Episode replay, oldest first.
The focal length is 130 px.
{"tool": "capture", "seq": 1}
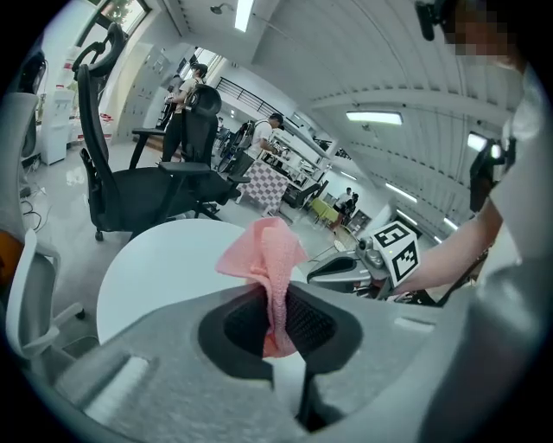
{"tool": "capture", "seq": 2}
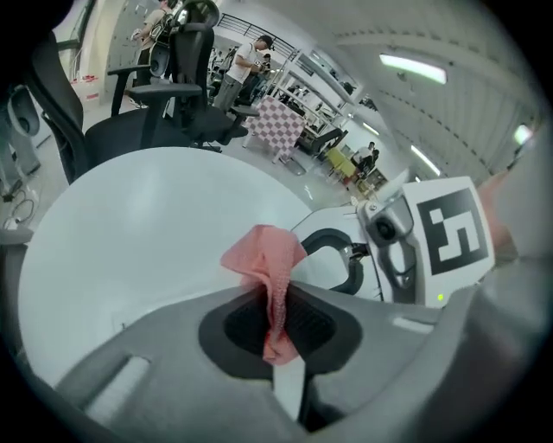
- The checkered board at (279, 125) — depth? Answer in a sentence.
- The checkered board at (279, 125) has a depth from the camera of 1.40 m.
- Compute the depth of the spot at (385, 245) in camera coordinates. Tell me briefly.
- The depth of the spot at (385, 245) is 0.09 m.
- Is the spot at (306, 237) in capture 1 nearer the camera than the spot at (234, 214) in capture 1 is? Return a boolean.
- false
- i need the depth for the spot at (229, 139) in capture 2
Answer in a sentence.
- As far as I can tell, the spot at (229, 139) in capture 2 is 0.79 m from the camera.
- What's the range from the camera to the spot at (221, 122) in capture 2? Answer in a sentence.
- The range from the camera to the spot at (221, 122) in capture 2 is 0.71 m.
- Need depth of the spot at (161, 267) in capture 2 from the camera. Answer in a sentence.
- The spot at (161, 267) in capture 2 lies at roughly 0.10 m from the camera.
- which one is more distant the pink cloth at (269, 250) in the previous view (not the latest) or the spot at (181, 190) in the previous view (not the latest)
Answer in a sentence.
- Of the pink cloth at (269, 250) in the previous view (not the latest) and the spot at (181, 190) in the previous view (not the latest), the one farther from the camera is the spot at (181, 190) in the previous view (not the latest).
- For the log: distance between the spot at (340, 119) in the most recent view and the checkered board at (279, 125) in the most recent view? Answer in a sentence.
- The checkered board at (279, 125) in the most recent view lies at a distance from the spot at (340, 119) in the most recent view of about 2.49 m.
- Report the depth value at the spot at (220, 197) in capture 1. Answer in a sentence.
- Seen from the camera, the spot at (220, 197) in capture 1 lies at a depth of 1.03 m.
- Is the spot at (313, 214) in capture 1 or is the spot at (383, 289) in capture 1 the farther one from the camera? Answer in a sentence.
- Between the spot at (313, 214) in capture 1 and the spot at (383, 289) in capture 1, the object deeper in the scene is the spot at (313, 214) in capture 1.
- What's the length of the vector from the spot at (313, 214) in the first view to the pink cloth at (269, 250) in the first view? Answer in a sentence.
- The vector from the spot at (313, 214) in the first view to the pink cloth at (269, 250) in the first view has a length of 4.21 m.
